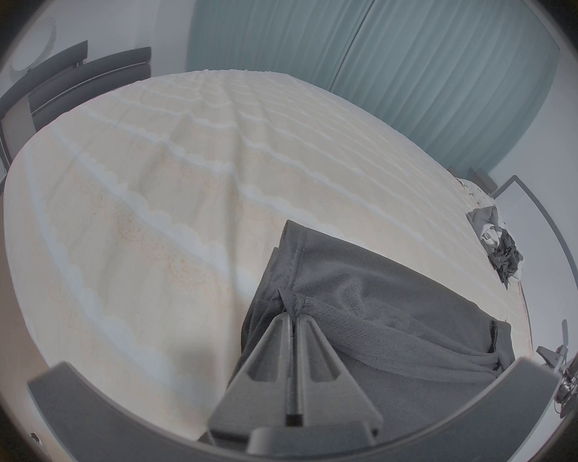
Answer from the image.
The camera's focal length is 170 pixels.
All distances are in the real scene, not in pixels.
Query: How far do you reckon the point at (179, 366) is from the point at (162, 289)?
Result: 1.8 inches
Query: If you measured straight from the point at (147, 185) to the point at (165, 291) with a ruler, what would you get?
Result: 3.9 inches
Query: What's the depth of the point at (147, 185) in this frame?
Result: 4.6 inches
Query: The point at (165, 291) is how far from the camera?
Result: 3.3 inches
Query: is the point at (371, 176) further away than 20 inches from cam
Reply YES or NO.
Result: NO
